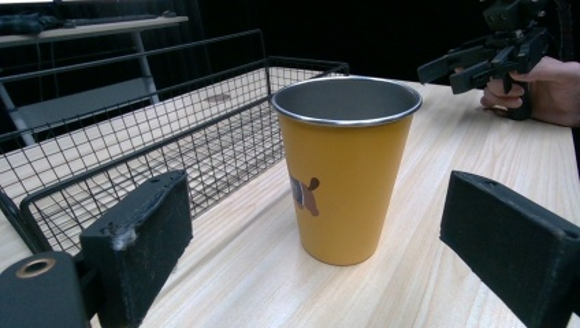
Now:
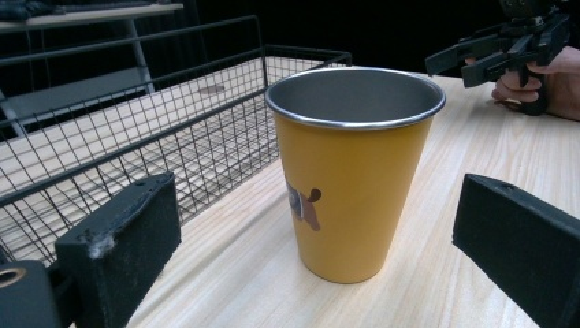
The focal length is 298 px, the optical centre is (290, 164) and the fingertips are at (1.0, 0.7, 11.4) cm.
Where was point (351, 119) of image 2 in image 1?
[344, 118]
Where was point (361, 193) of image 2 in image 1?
[353, 181]
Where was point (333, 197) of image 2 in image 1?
[329, 185]
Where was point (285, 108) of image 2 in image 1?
[288, 110]
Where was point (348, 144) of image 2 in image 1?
[341, 139]
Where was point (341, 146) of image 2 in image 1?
[335, 141]
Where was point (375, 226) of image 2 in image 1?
[366, 211]
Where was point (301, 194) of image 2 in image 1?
[302, 184]
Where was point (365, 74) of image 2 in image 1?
[357, 82]
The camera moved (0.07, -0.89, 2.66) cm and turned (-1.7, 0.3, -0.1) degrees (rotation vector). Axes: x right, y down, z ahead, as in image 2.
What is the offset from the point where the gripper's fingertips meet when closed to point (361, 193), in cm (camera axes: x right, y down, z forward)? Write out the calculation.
Match in image 1: (353, 181)
Lens distortion: small
With the camera's turn undone = (353, 181) rotated by (1.7, -0.3, 0.1) degrees = (351, 172)
Shift in y = 172 − 193 = -21 px
Pixels from centre = 172 − 164 = 8 px
Depth = (focal length × move down − pixels from centre × move ahead) / shift = (298 × (-0.89) − 8 × 2.66) / (-21) = (-265.22 − 21.28) / (-21) = -286.5 / (-21) = 13.6 cm
Right of the camera = (x − centre x) × depth / focal length = (361 − 290) × 13.6 / 298 = 3.2 cm
Down from the camera = (y − centre y) × depth / focal length = (193 − 164) × 13.6 / 298 = 1.3 cm
Offset = (right, down, depth) − fingertips = (3.2, 1.3, 13.6) − (1.0, 0.7, 11.4) = (2.2, 0.6, 2.2) cm
If I closed now, would that point be between the fingertips? no
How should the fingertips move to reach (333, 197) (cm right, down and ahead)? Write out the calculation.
Match in image 1: (329, 185)
Lens distortion: small
With the camera's turn undone = (329, 185) rotated by (1.7, -0.3, 0.1) degrees = (327, 176)
Shift in y = 176 − 197 = -21 px
Pixels from centre = 176 − 164 = 12 px
Depth = (focal length × move down − pixels from centre × move ahead) / shift = (298 × (-0.89) − 12 × 2.66) / (-21) = (-265.22 − 31.92) / (-21) = -297.14 / (-21) = 14.1 cm
Right of the camera = (x − centre x) × depth / focal length = (333 − 290) × 14.1 / 298 = 2.0 cm
Down from the camera = (y − centre y) × depth / focal length = (197 − 164) × 14.1 / 298 = 1.6 cm
Offset = (right, down, depth) − fingertips = (2.0, 1.6, 14.1) − (1.0, 0.7, 11.4) = (1.0, 0.9, 2.7) cm
If I closed now, would that point be between the fingertips? no
